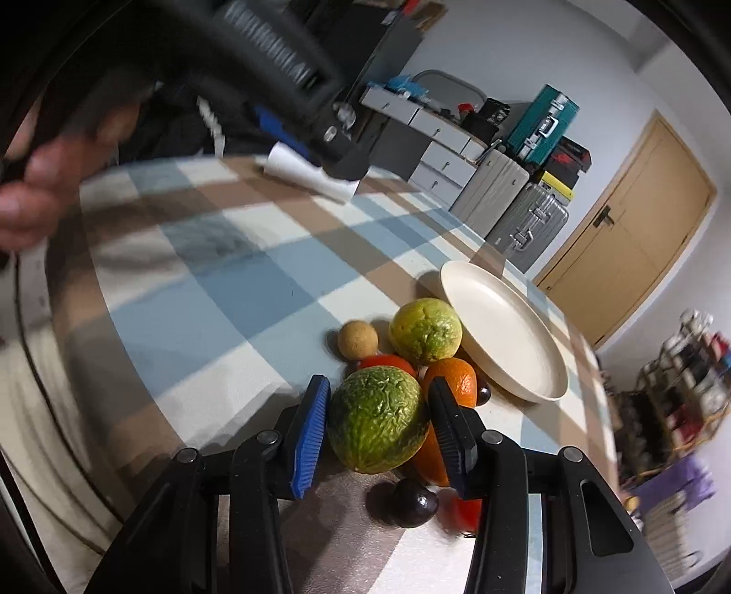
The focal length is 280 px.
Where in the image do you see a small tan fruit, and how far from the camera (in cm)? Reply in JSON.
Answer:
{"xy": [357, 340], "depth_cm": 15.8}

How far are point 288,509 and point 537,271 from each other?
2.44 m

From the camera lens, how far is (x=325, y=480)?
0.371ft

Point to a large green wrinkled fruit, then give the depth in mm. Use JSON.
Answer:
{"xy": [376, 425], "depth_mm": 96}

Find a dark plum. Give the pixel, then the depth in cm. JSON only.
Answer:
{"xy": [413, 502], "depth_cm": 10.4}

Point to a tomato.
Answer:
(387, 362)

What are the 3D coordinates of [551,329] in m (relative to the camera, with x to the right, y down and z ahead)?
(0.301, 0.024, 0.426)

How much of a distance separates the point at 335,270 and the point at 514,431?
20.2 cm

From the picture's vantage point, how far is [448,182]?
1.65m

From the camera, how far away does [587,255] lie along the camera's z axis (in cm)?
179.7

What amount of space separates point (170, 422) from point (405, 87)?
234.3cm

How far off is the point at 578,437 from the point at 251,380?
1.091ft

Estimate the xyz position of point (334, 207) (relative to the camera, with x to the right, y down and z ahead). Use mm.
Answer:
(-56, -135, 327)

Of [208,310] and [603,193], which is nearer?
[208,310]

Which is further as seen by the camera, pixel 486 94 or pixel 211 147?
pixel 486 94

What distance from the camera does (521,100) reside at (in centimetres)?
149.1

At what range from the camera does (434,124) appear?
1505 mm

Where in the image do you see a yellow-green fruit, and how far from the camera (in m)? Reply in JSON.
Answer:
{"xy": [425, 329], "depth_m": 0.169}

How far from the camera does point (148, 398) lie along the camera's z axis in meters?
0.09

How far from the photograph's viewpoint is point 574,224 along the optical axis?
69.01 inches

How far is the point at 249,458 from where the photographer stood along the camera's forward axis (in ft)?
0.21

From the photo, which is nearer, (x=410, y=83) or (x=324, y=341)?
(x=324, y=341)
